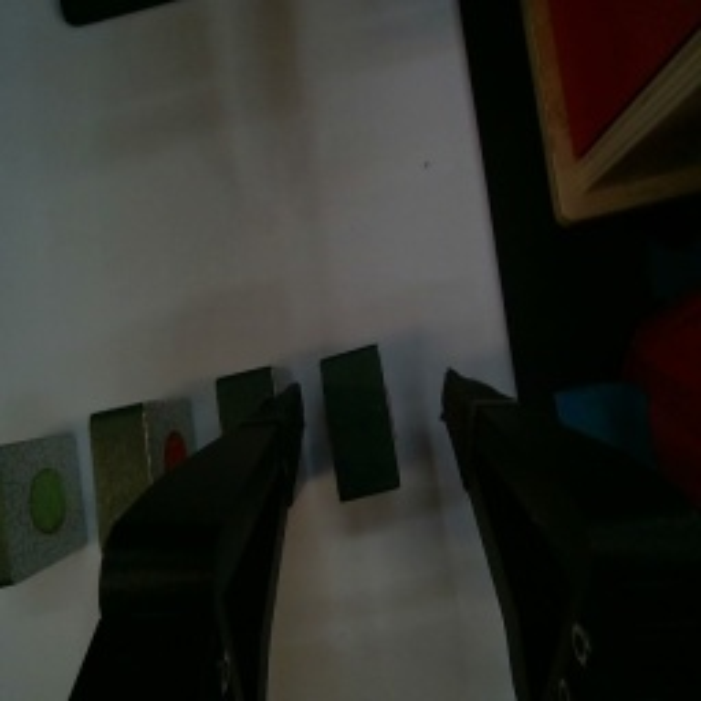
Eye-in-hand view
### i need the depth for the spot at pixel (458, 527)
Around 17.2 centimeters.

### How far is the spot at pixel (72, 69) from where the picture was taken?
Around 19.0 centimeters.

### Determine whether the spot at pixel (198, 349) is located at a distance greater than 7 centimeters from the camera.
Yes.

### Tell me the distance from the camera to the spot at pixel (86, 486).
Around 18.0 centimeters.

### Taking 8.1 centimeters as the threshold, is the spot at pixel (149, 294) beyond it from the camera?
Yes.

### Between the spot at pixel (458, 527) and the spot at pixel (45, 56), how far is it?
Around 23.7 centimeters.

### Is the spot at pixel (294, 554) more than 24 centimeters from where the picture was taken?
No.

